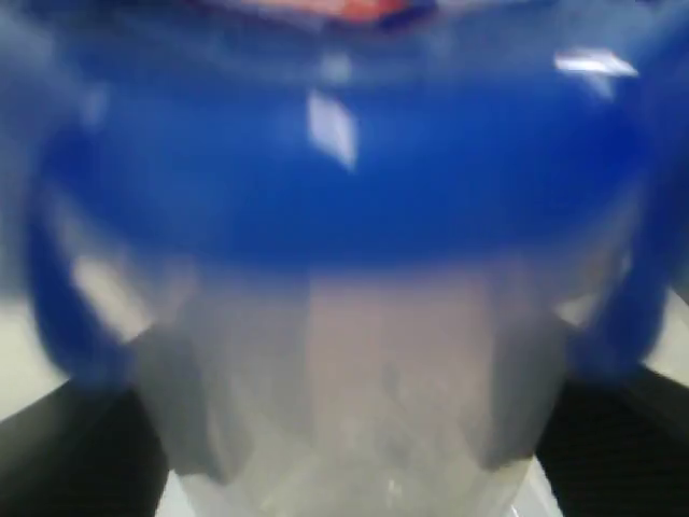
sensor-to-spot at (595, 436) distance (inches) = 3.3
distance camera to the spot at (646, 448) (inches) = 2.7
camera-to-spot at (598, 458) distance (inches) = 3.2
the spot at (140, 486) depth estimate (inches) = 3.7
camera-to-spot at (116, 406) distance (inches) = 3.4
3D distance between the spot at (116, 406) and the spot at (595, 436) (inches) = 3.0
the spot at (130, 493) or the spot at (666, 478) in front = spot at (666, 478)
distance between the spot at (646, 448) and the spot at (140, 486) (inches) = 3.2
